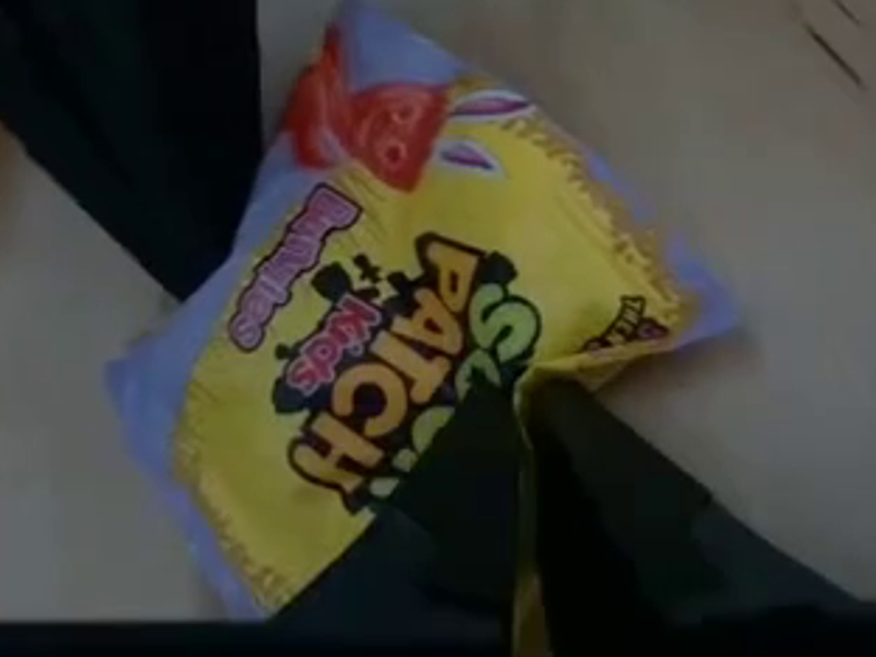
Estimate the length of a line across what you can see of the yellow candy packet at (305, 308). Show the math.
Physical size ≈ 7.4 cm
Endpoints: (123, 422), (574, 141)
Size in the image = √((574 − 123)² + (422 − 141)²) = 531 px
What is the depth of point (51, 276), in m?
0.160
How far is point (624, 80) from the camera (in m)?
0.118
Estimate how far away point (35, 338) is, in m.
0.157
